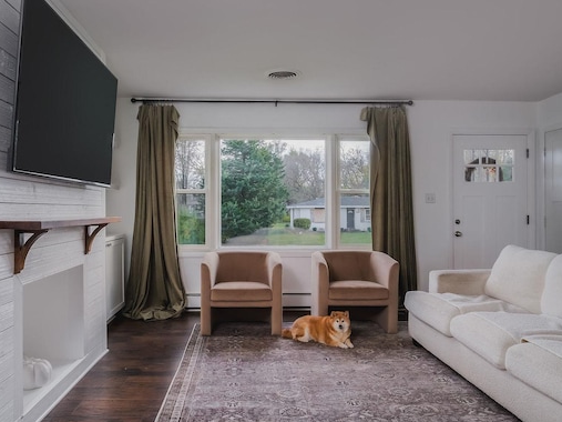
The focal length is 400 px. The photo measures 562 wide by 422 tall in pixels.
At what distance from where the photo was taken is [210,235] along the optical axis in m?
4.50

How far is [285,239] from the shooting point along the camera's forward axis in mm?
4667

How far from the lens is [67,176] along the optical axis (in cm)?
222

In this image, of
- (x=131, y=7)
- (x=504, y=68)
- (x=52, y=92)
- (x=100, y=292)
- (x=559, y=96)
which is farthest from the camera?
(x=559, y=96)

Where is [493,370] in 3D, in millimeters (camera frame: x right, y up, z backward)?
(1178, -882, -2228)

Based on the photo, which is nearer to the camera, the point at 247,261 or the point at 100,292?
the point at 100,292

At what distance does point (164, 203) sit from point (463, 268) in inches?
137

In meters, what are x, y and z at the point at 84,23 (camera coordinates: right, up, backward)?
(-1.32, 1.26, -2.64)

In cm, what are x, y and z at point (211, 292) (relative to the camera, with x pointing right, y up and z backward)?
(-61, -71, -345)

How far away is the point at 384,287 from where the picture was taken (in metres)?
3.60

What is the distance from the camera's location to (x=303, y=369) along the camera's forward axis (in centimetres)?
278

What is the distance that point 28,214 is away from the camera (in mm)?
2016

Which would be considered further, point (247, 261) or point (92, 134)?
point (247, 261)

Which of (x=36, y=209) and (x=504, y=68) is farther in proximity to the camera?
(x=504, y=68)

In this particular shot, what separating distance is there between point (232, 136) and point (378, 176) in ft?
5.65

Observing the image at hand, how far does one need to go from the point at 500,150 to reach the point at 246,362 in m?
3.79

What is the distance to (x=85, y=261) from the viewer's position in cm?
274

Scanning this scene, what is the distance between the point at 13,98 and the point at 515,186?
4882 millimetres

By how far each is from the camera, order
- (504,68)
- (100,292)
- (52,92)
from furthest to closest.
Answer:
1. (504,68)
2. (100,292)
3. (52,92)

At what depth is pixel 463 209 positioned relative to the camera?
15.2 ft

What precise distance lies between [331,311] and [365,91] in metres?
2.30

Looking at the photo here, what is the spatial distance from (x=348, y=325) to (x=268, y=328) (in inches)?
32.5

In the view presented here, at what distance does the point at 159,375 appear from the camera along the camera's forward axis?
2.67 meters
